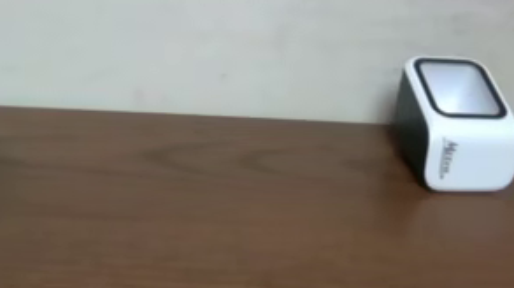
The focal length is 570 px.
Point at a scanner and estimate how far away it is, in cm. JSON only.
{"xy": [458, 127], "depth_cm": 47.5}
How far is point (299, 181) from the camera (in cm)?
49.0
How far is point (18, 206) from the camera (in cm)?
41.8
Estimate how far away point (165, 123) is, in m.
0.557
